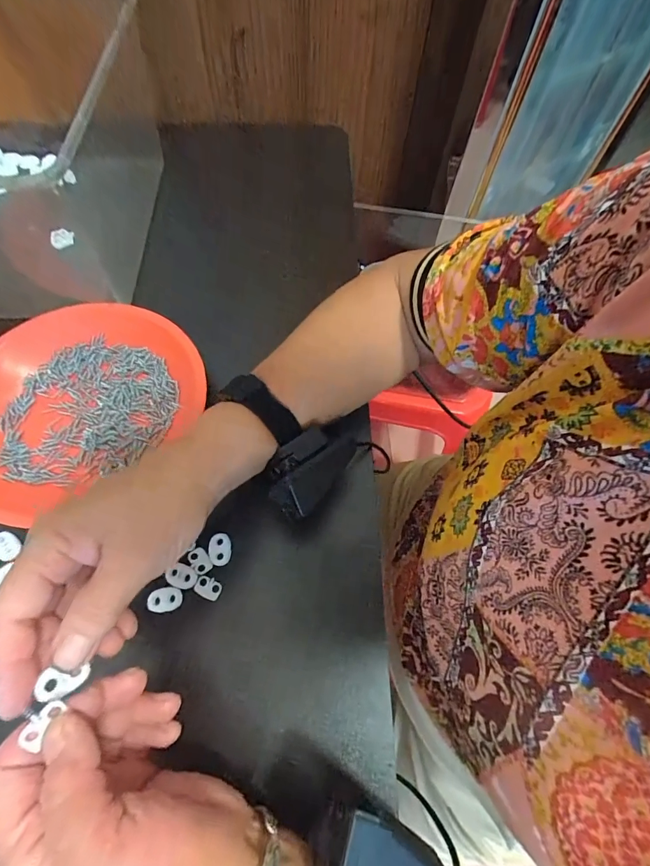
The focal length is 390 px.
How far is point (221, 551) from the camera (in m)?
0.282
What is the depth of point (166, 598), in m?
0.265
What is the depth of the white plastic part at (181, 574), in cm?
27.4
